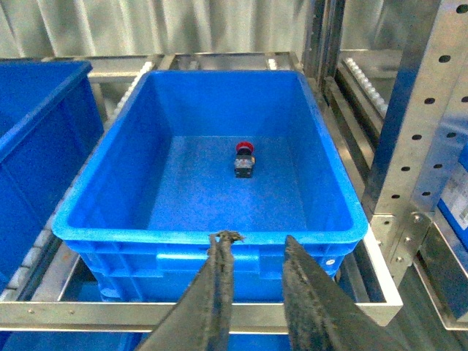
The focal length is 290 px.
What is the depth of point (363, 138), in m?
0.743
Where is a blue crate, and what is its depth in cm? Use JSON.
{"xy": [158, 186], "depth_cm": 59.4}
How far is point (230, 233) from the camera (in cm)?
11.0
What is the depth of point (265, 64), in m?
1.131
